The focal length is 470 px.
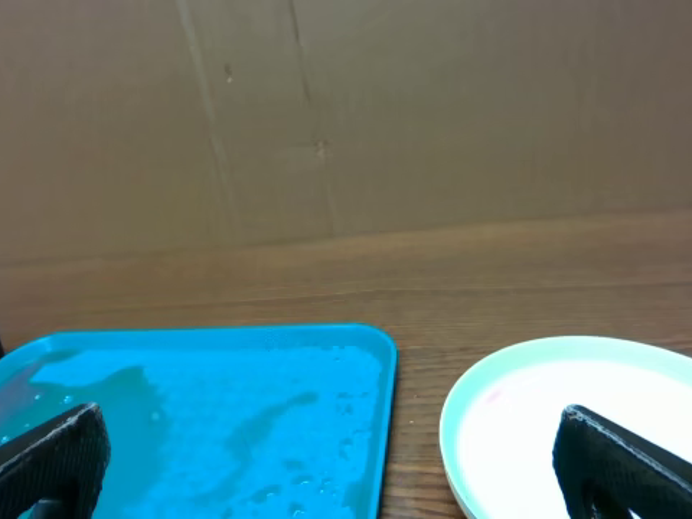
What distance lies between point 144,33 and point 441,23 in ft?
1.219

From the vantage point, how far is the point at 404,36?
53.5cm

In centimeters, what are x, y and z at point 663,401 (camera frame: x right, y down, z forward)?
(20.3, 9.1, 30.3)

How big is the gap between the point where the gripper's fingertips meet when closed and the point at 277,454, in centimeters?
25.0

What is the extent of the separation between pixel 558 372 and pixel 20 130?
2.546 feet

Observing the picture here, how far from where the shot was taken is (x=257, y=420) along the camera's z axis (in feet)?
1.159

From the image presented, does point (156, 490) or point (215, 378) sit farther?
point (215, 378)

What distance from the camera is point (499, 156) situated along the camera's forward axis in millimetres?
574

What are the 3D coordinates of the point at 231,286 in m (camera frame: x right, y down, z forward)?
(-0.142, 0.033, 0.573)

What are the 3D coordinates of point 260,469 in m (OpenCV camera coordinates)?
(-0.058, 0.141, 0.312)

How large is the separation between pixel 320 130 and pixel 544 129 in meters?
0.268

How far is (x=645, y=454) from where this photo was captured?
0.235 feet

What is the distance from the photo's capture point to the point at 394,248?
1.950 ft

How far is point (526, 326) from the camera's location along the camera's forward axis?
407 millimetres

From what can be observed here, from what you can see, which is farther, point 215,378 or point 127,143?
point 127,143

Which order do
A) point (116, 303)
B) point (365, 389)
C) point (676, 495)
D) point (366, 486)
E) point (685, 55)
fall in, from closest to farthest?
point (676, 495) → point (366, 486) → point (365, 389) → point (685, 55) → point (116, 303)

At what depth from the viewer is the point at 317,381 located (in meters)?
0.383

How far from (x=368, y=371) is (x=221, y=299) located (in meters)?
0.239

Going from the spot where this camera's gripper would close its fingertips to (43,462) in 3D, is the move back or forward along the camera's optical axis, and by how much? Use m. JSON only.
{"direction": "back", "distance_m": 0.022}

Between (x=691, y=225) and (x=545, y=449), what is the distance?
0.371 m

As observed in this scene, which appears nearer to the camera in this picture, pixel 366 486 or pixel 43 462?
pixel 43 462

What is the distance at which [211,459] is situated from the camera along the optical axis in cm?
32.7

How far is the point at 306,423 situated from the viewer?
34.2 centimetres

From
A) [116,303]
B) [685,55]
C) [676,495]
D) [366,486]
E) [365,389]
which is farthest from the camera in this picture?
[116,303]

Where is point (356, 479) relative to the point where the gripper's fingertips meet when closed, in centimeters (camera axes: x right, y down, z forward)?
(1.0, 10.4, 19.9)

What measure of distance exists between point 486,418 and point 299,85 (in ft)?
1.465

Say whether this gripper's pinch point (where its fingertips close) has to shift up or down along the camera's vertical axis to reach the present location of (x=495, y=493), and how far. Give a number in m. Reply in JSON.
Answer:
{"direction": "down", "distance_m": 0.098}
